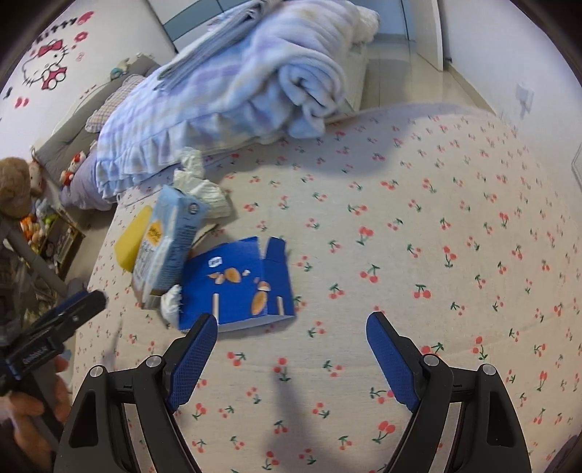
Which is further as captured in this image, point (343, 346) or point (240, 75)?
point (240, 75)

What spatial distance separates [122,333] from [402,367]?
0.305m

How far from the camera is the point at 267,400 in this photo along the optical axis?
144 mm

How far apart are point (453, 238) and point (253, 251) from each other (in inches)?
6.79

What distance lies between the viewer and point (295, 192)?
23.1 cm

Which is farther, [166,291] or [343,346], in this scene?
[166,291]

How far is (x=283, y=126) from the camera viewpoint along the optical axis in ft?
0.772

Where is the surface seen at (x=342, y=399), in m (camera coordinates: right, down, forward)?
(0.035, 0.100, 0.130)

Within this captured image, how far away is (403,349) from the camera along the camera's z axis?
77 mm

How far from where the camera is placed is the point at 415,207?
0.181 metres

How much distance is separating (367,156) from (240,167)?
0.547ft

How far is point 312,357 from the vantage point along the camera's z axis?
152 millimetres

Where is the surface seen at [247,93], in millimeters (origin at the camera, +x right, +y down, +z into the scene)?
(-47, -170, 186)

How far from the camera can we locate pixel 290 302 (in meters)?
0.173

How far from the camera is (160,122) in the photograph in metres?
0.245

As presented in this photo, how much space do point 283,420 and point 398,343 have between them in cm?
11.2

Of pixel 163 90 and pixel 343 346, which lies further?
pixel 163 90
